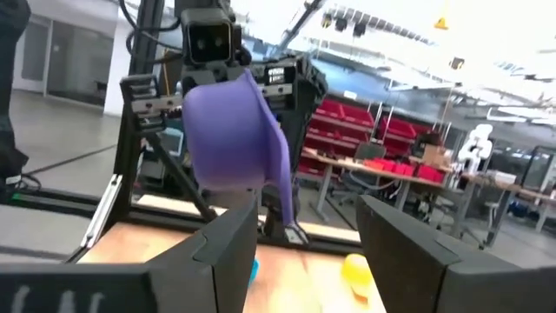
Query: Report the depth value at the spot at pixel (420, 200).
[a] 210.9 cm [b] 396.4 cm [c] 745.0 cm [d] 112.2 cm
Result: b
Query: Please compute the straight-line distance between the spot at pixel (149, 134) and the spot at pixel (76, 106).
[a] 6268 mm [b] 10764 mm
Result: a
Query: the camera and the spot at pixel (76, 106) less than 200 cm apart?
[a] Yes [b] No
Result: b
